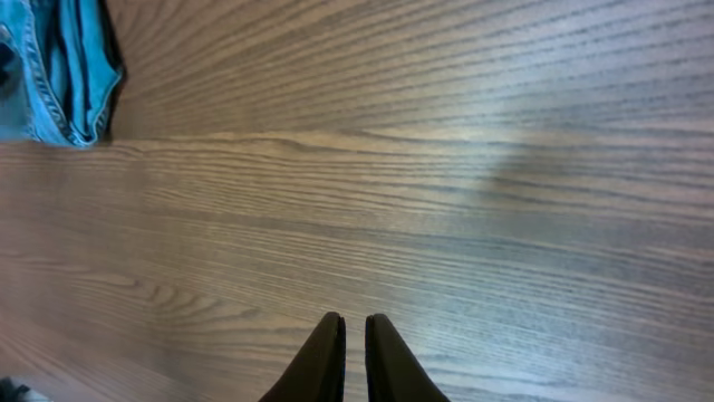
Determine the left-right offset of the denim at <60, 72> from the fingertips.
left 11.9in
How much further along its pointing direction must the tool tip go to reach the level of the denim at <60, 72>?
about 12.4in
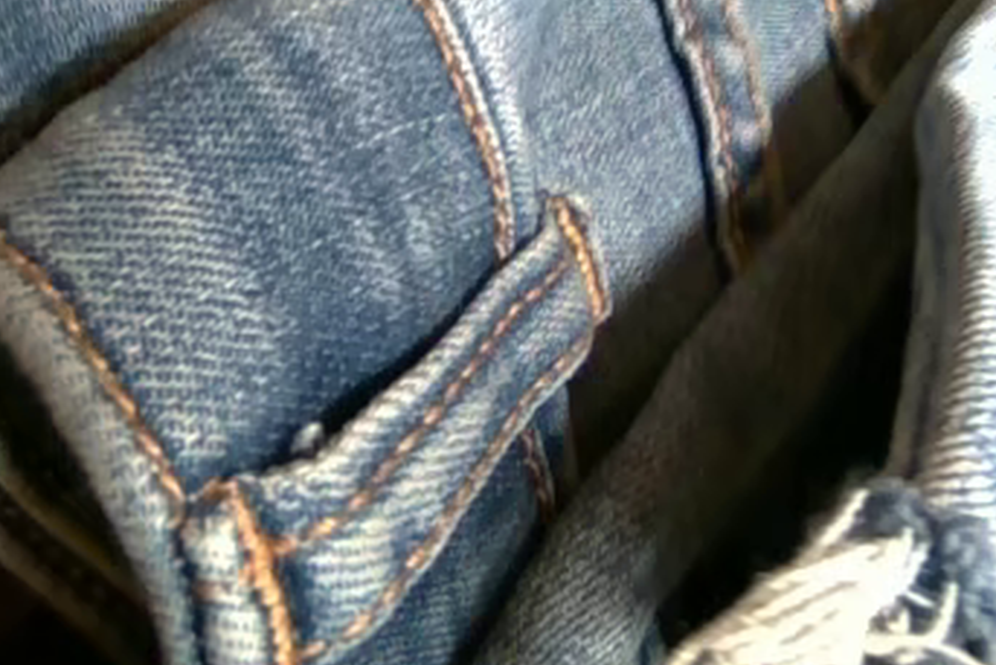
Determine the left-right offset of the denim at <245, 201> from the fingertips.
left 0.6in
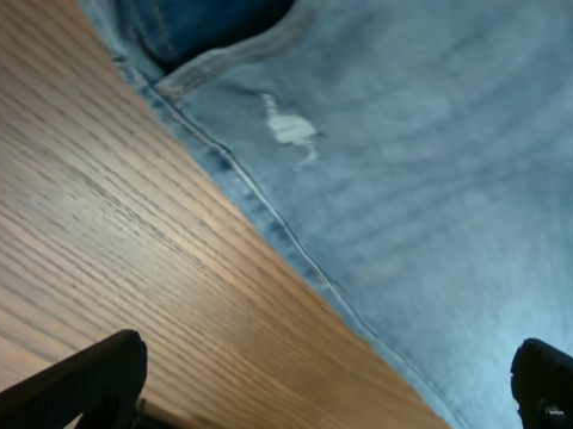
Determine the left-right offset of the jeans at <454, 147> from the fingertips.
right 2.8in
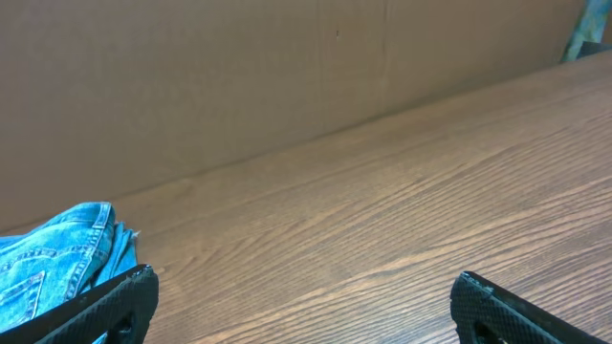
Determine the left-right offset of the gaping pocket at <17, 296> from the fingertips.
left 11.5in
